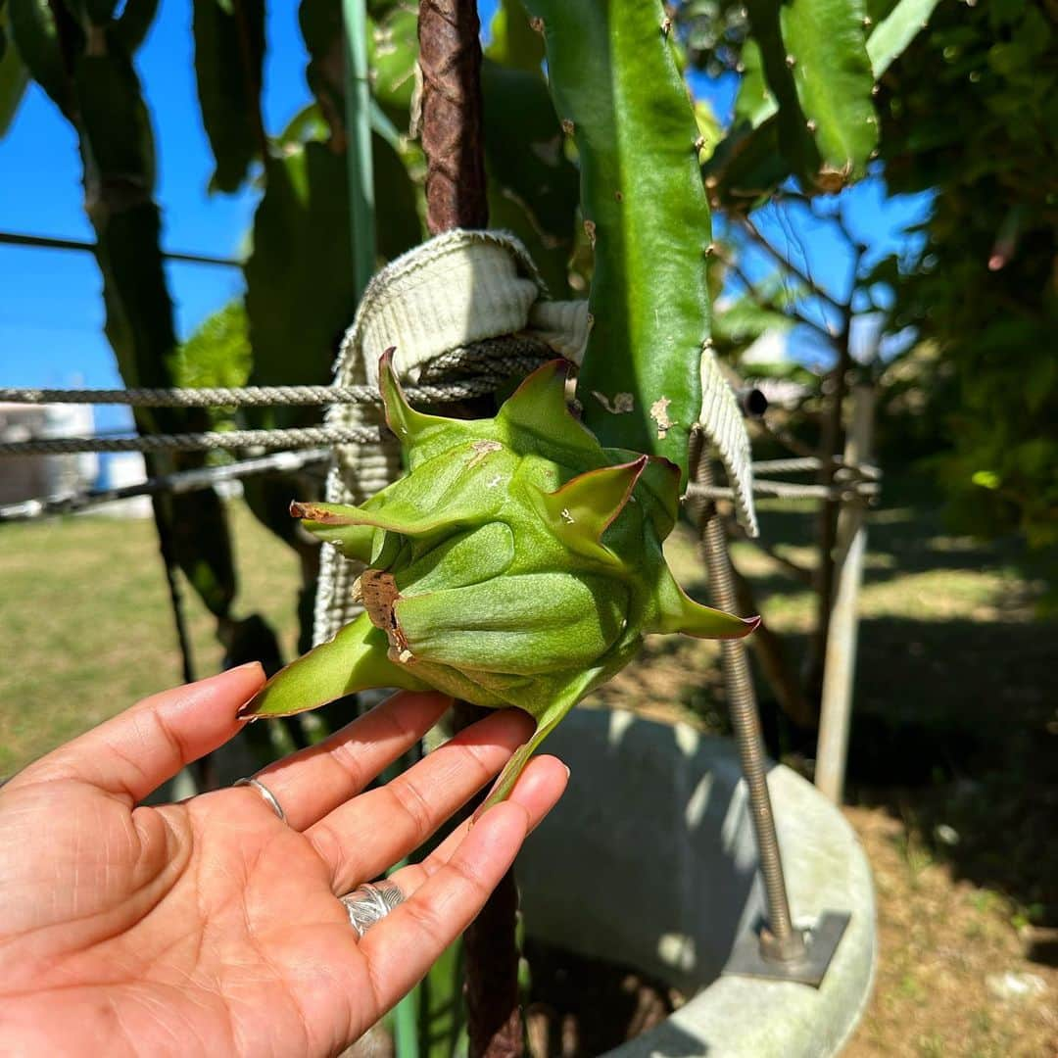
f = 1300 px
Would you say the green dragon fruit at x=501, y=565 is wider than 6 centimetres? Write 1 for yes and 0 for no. 1
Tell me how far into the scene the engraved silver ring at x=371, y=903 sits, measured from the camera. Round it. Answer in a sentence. I'd estimate 40 centimetres.
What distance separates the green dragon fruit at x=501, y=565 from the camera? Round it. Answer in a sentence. The green dragon fruit at x=501, y=565 sits about 35 centimetres away.
